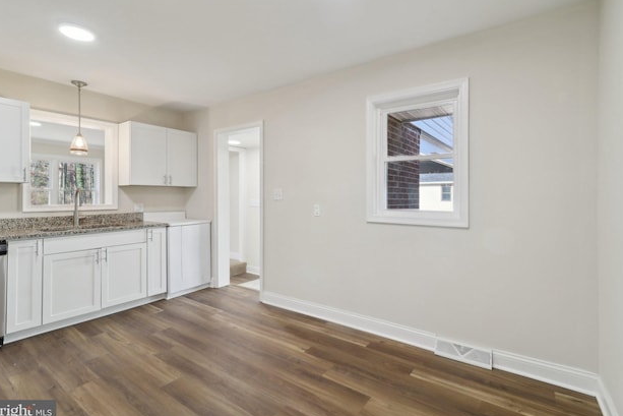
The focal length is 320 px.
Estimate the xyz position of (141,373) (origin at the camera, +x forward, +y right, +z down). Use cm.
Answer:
(228, -122, 119)

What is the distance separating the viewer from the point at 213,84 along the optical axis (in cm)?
358

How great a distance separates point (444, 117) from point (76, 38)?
307 cm

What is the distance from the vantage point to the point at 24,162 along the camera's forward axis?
3094mm

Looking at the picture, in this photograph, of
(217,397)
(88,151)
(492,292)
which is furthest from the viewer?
(88,151)

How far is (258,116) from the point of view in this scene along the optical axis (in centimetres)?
385

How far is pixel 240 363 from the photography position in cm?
244

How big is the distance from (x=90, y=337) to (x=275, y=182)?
2.32 m

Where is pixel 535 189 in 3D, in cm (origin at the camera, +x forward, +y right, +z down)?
(223, 157, -13)

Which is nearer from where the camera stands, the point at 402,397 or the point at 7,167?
the point at 402,397

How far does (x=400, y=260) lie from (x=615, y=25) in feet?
6.60

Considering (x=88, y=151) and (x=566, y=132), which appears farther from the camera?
(x=88, y=151)

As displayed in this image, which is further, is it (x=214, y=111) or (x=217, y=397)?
(x=214, y=111)

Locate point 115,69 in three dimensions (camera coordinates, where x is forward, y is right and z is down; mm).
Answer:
(3126, -1943, -1369)

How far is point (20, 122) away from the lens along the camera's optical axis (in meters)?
3.05

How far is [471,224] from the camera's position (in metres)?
2.47

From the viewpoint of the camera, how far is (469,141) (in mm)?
2467

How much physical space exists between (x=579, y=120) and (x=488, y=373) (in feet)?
6.06

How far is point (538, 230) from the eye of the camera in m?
2.22

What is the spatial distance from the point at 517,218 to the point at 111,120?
4532 millimetres

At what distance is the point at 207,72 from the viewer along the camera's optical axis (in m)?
3.23

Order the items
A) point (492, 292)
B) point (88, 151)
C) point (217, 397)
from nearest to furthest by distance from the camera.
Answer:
point (217, 397)
point (492, 292)
point (88, 151)

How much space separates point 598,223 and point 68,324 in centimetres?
451
